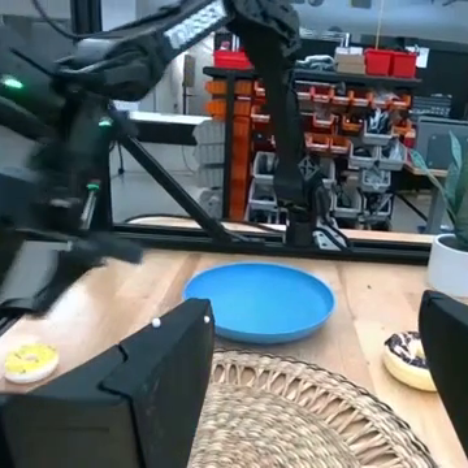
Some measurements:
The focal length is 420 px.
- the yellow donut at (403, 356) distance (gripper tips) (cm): 37
